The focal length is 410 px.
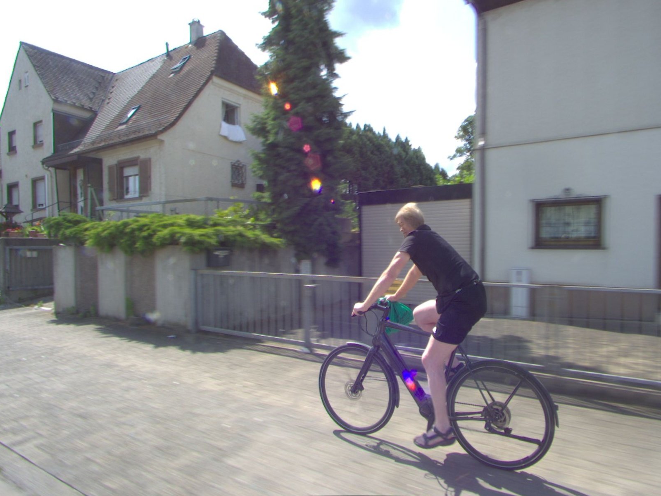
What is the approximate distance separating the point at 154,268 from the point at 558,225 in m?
7.77

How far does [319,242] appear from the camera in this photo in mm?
9076

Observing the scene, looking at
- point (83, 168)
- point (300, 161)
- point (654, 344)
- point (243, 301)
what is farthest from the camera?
point (83, 168)

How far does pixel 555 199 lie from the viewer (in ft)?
24.4

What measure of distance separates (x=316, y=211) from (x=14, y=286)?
348 inches

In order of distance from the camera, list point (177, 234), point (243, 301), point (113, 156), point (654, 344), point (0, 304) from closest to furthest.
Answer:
point (654, 344), point (177, 234), point (243, 301), point (0, 304), point (113, 156)

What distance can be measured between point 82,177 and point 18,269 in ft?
26.2

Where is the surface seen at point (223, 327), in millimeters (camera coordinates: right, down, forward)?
(-1897, 1360, 7349)

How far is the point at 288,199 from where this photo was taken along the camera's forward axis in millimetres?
8762

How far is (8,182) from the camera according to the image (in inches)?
904

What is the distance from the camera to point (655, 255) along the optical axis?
6.59 metres

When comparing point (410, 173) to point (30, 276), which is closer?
point (30, 276)

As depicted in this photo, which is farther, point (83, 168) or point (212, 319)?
point (83, 168)

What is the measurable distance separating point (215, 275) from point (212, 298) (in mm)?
399

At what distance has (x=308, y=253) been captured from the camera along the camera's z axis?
9063 millimetres

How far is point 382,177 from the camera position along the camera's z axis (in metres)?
18.3

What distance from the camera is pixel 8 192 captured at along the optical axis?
75.4ft

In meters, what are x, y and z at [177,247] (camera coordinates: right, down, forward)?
(-2.59, -0.01, 7.10)

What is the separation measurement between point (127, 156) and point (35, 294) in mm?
6305

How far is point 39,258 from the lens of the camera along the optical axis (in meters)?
12.1

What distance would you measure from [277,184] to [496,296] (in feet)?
22.2

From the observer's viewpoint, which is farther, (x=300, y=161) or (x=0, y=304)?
(x=0, y=304)

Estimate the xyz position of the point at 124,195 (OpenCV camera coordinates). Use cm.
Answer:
(-810, -198, 1658)
